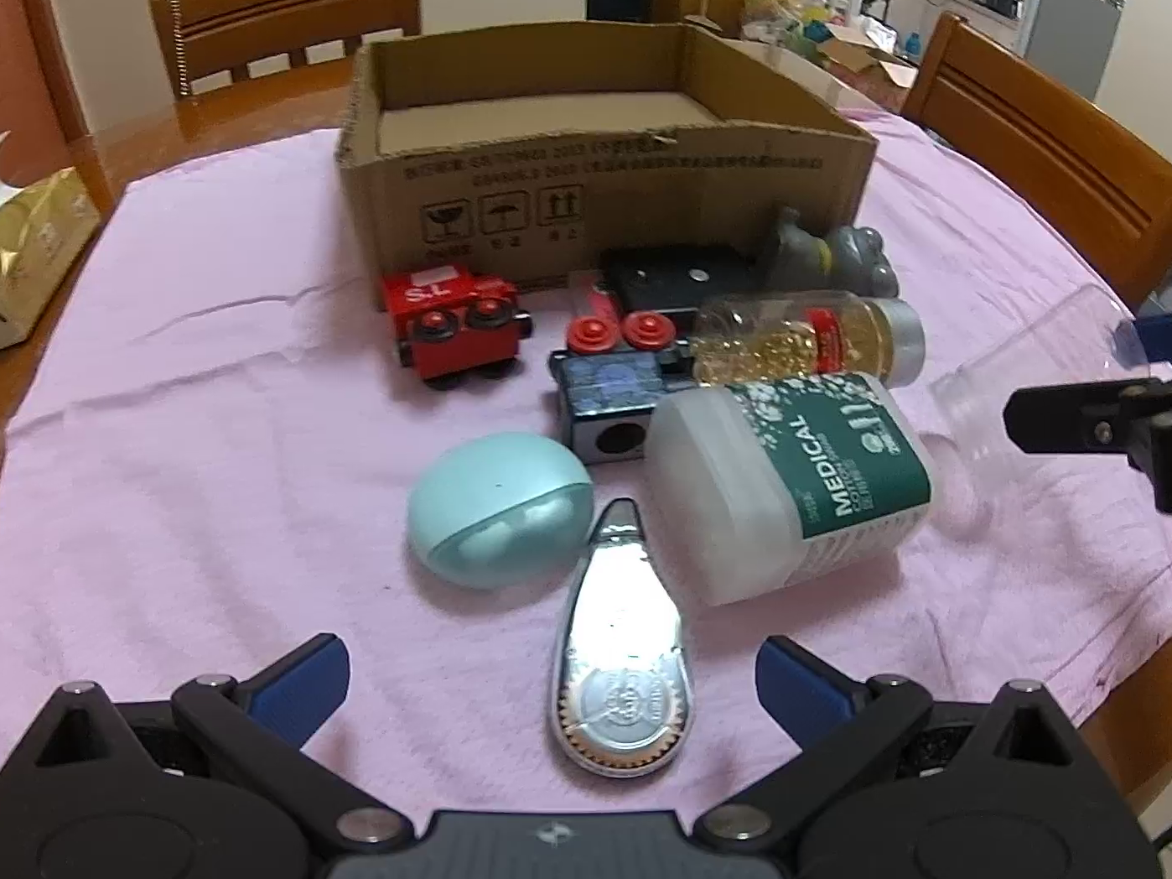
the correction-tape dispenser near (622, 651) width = 3.6 centimeters
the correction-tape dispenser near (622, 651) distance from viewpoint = 17.3 centimeters
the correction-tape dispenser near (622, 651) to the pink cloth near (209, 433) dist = 18.0 centimeters
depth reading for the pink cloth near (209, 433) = 22.4 centimeters
